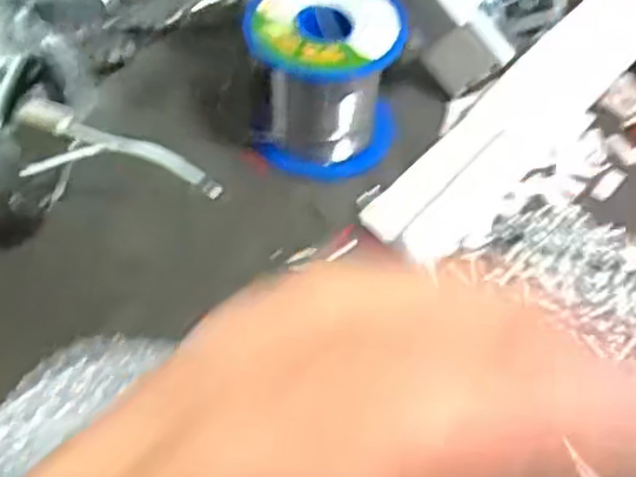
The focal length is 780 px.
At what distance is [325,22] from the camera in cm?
33.0

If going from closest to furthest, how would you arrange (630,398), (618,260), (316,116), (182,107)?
(630,398)
(618,260)
(316,116)
(182,107)

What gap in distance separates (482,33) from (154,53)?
167 mm

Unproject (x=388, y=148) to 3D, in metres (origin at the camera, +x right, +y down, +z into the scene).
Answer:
(0.034, -0.043, 0.371)

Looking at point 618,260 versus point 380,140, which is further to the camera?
point 380,140

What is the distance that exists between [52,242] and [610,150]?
0.840 ft

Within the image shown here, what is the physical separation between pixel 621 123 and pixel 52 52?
271mm

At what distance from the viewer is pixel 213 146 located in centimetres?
38.2

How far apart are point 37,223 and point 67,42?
0.092 m

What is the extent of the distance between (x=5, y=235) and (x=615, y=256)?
0.835 ft

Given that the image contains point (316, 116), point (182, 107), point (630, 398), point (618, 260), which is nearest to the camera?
point (630, 398)

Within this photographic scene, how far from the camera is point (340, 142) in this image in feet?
1.206

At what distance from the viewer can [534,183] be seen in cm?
35.2

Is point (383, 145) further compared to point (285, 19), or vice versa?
point (383, 145)

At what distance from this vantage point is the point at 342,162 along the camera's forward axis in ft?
1.210

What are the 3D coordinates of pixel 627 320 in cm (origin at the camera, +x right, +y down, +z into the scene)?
(12.4, 3.3, 30.2)

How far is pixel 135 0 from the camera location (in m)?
0.389

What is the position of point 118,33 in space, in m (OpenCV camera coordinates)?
(-0.096, -0.099, 0.394)

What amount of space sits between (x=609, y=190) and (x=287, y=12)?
0.538 feet

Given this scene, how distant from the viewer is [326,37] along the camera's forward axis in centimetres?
32.7

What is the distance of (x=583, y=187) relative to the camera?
0.351 metres

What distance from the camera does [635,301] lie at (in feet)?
1.006

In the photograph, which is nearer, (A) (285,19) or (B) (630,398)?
(B) (630,398)
